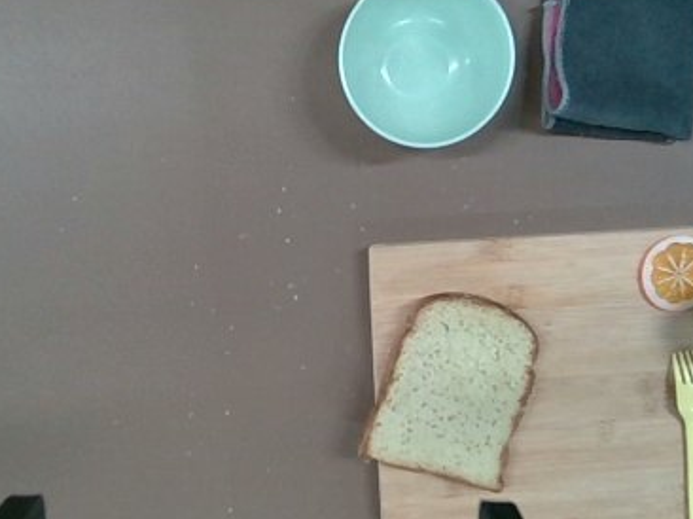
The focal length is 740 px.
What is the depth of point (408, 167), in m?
0.567
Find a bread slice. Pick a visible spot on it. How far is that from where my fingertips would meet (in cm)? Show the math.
Where the fingertips would meet: pixel (268, 518), depth ~ 16.4 cm
Bread slice: pixel (461, 372), depth ~ 55.3 cm
Ahead = object depth - fingertip depth = 55.3 - 16.4 = 38.9 cm
Right of the fingertips ~ 11.9 cm
Down from the fingertips ~ 3.1 cm
Total distance = sqrt(ahead**2 + right**2 + down**2) = sqrt(38.9**2 + 11.9**2 + 3.1**2) = 40.8 cm
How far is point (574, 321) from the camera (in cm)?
56.7
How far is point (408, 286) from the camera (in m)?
0.565
